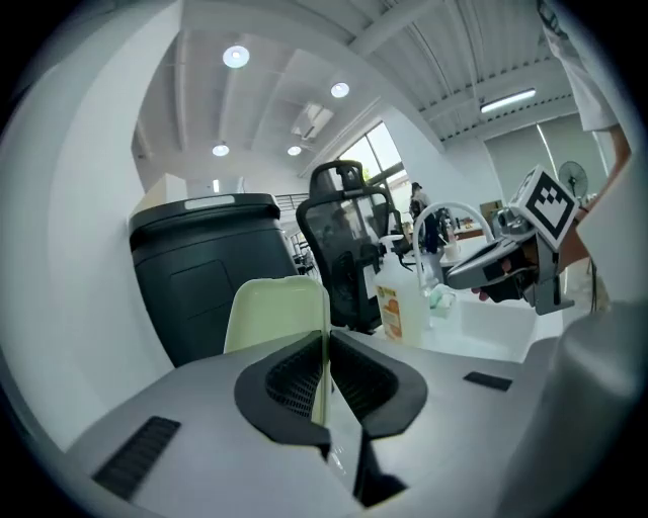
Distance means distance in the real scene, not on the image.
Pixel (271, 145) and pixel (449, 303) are 716 cm apart.
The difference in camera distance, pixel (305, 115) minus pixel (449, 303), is 367 cm.
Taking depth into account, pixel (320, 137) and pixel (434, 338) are 727 cm apart.
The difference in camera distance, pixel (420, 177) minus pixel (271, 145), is -123 cm.
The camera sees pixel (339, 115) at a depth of 445 cm.
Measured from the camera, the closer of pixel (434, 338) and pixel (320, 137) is pixel (434, 338).
